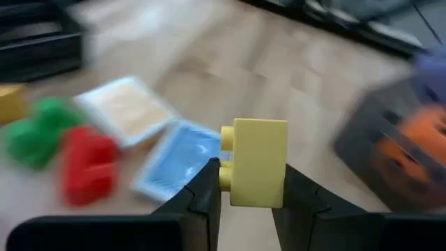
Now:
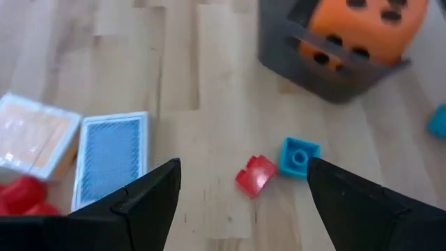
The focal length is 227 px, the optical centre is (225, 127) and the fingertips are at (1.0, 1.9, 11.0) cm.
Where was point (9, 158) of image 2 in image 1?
[108, 117]
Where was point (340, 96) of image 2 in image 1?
[400, 207]
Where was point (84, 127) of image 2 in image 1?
[177, 127]
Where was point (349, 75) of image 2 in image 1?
[421, 191]
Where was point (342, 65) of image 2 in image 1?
[422, 177]
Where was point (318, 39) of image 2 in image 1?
[411, 144]
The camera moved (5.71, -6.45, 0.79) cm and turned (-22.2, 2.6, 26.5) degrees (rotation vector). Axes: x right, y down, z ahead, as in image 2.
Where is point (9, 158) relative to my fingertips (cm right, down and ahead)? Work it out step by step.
Match in image 1: (108, 117)
Lens distortion: small
Corrected for the turn = (108, 117) rotated by (22.2, -2.6, -26.5) degrees = (77, 88)
Parallax in y = 88 - 158 = -70 px
Pixels from centre = 88 - 127 = -39 px
Depth = (focal length * move down - pixels from centre * move ahead) / parallax = (227 * (-6.45) - (-39) * 0.79) / (-70) = (-1464.15 - (-30.81)) / (-70) = -1433.34 / (-70) = 20.5 cm
Right of the camera ~ -19.8 cm
Down from the camera ~ 2.8 cm
Offset = (right, down, depth) - fingertips = (-19.8, 2.8, 20.5) - (1.0, 1.9, 11.0) = (-20.8, 0.9, 9.5) cm
Would the fingertips close on that exact spot? no
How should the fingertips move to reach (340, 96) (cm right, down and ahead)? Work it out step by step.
Match in image 1: (400, 207)
Lens distortion: small
Corrected for the turn = (400, 207) rotated by (22.2, -2.6, -26.5) degrees = (383, 37)
Parallax in y = 37 - 96 = -59 px
Pixels from centre = 37 - 127 = -90 px
Depth = (focal length * move down - pixels from centre * move ahead) / parallax = (227 * (-6.45) - (-90) * 0.79) / (-59) = (-1464.15 - (-71.1)) / (-59) = -1393.05 / (-59) = 23.6 cm
Right of the camera ~ 12.1 cm
Down from the camera ~ -3.3 cm
Offset = (right, down, depth) - fingertips = (12.1, -3.3, 23.6) - (1.0, 1.9, 11.0) = (11.1, -5.2, 12.6) cm
Would the fingertips close on that exact spot? no
